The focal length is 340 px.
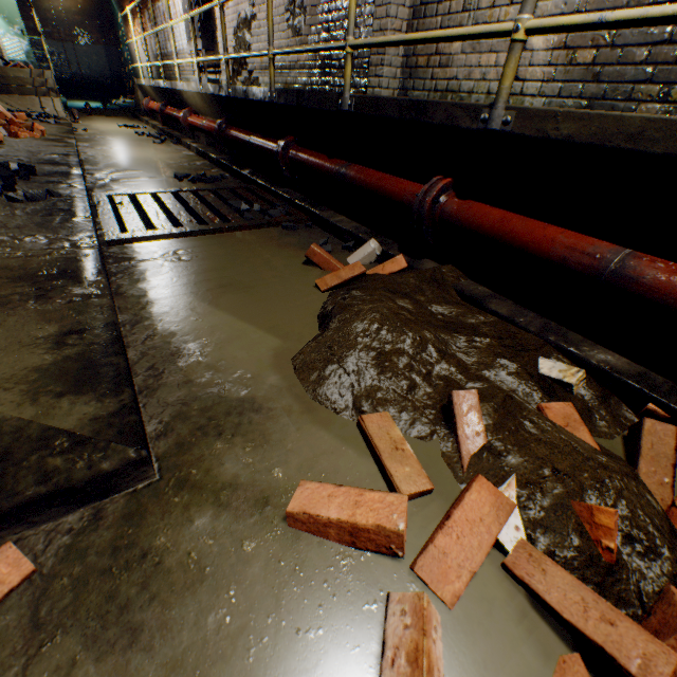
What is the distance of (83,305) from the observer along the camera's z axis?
150cm

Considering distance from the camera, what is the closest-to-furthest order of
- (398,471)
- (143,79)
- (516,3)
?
1. (398,471)
2. (516,3)
3. (143,79)

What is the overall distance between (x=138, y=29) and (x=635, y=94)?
17926 millimetres

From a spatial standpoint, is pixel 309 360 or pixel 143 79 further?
pixel 143 79

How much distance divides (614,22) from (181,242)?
254cm

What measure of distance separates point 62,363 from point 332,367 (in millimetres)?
957

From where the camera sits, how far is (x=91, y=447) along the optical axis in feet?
3.05

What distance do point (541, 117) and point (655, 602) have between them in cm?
168

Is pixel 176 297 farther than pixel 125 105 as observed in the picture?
No

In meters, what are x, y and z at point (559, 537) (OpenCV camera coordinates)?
(0.57, 0.52, 0.88)

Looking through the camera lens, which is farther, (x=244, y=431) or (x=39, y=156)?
(x=39, y=156)

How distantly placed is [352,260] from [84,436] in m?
1.88

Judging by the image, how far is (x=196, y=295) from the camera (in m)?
1.90

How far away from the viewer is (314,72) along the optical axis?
483 cm

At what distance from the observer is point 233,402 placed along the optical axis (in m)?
1.27

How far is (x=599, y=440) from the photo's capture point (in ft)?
4.11

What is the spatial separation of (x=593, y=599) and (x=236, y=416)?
3.57 ft

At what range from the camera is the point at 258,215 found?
10.2 ft

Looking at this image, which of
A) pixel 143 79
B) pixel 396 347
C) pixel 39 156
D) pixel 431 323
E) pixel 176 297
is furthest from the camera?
pixel 143 79

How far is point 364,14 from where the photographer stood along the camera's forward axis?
12.5 feet

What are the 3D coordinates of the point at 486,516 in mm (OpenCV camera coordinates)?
(392, 473, 899)

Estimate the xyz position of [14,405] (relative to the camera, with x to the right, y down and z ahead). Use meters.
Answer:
(-0.97, 0.20, 1.01)

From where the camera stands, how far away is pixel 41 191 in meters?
2.67
